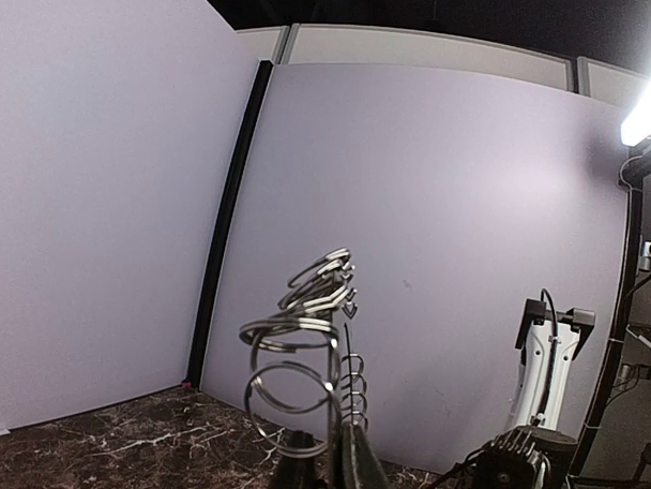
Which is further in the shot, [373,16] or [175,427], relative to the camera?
[373,16]

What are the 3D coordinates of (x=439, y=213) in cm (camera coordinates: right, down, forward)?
(25.9, -6.9, 80.6)

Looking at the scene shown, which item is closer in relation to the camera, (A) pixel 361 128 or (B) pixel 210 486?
(B) pixel 210 486

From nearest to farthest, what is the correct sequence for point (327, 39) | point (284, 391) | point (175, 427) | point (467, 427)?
1. point (175, 427)
2. point (467, 427)
3. point (284, 391)
4. point (327, 39)

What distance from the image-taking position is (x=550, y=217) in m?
0.721

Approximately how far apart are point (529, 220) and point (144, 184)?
838mm

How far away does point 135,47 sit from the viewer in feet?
1.895

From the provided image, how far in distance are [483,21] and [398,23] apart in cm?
73.3

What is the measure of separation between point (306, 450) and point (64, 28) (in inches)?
26.67

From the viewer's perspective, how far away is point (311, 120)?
0.940 m

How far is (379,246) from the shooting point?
84.3 centimetres

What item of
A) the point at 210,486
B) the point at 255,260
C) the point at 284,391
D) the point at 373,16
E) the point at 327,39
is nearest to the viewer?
the point at 210,486

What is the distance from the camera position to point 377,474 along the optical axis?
6.8cm

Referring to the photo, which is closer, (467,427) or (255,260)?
(467,427)

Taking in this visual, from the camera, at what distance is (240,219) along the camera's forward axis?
97.5cm

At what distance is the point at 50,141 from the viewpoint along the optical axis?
0.468 metres

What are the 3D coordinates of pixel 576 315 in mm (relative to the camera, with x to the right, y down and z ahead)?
(293, 82, 354)

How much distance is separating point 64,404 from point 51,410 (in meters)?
0.032

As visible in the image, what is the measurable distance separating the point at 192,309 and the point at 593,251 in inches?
39.65

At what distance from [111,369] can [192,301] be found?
0.299 meters

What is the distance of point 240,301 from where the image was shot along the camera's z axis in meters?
0.948

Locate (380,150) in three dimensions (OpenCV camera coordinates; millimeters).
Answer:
(134, -228, 869)

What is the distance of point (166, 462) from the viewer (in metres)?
0.513
